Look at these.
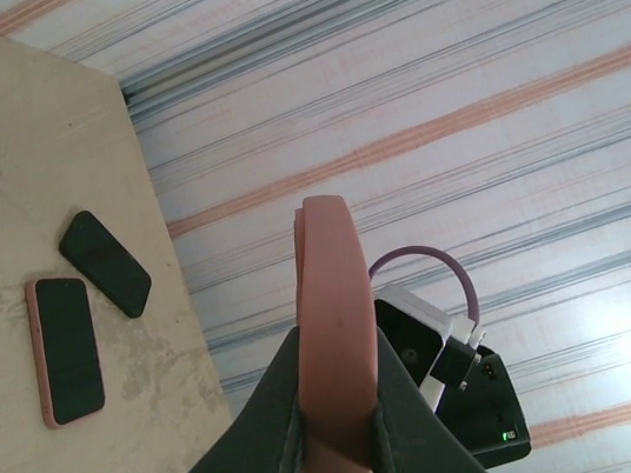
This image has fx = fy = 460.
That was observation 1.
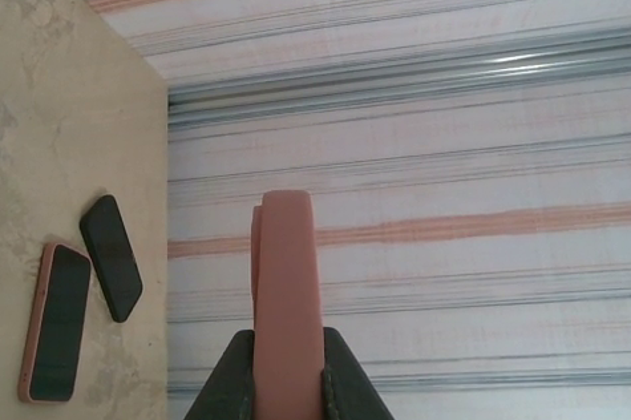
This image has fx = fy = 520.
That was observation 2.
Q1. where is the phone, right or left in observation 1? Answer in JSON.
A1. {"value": "left"}

